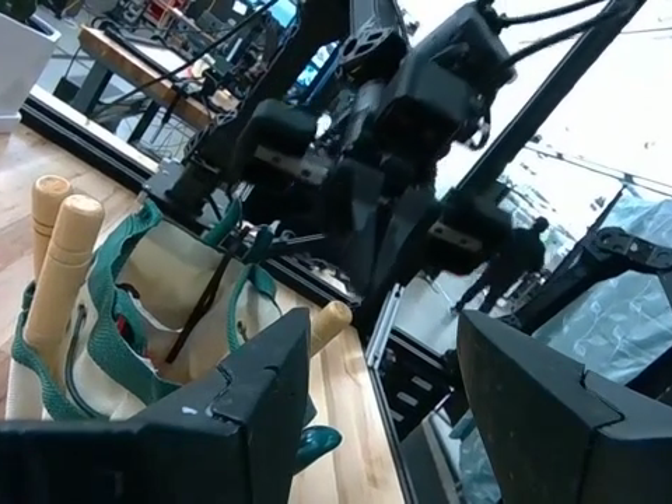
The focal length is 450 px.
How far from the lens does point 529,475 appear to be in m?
0.071

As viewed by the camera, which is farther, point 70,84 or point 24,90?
point 70,84

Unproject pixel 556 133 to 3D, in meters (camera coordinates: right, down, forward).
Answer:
(2.060, -1.104, 4.195)

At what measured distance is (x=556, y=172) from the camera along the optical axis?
4.209 m

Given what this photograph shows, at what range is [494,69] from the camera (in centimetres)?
31.9

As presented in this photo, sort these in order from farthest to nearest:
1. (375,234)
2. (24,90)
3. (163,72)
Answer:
(163,72) > (24,90) > (375,234)

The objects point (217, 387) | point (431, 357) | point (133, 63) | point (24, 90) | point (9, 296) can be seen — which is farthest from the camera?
point (133, 63)

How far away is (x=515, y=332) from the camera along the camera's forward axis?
88mm

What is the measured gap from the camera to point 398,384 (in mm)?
860

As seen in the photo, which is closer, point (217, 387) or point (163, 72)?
point (217, 387)

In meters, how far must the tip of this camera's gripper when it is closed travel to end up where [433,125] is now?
0.206

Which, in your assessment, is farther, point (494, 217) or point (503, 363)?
point (494, 217)

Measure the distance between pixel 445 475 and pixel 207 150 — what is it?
240.5cm

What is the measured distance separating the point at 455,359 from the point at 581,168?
12.916 ft

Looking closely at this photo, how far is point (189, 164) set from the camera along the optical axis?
696 mm

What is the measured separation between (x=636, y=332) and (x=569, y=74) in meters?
1.773

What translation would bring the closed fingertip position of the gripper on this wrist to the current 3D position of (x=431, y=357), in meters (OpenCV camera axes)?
(0.178, 0.189, 0.784)

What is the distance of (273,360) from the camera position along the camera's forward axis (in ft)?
0.250

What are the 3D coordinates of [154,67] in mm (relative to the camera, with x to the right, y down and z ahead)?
(-677, -688, 1698)

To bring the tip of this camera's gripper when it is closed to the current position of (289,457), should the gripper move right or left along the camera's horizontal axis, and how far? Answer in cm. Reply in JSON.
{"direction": "left", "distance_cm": 2.0}

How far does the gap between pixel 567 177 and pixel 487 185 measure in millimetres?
3913

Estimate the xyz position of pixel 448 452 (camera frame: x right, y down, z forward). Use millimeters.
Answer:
(681, 1214, 2707)

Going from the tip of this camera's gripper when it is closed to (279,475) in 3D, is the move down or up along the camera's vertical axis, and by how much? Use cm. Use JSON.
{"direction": "down", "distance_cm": 1.8}

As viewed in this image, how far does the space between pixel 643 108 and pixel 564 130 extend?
708mm

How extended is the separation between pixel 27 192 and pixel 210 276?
324 mm

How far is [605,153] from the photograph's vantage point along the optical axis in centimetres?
389.0

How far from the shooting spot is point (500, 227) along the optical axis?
0.317 metres
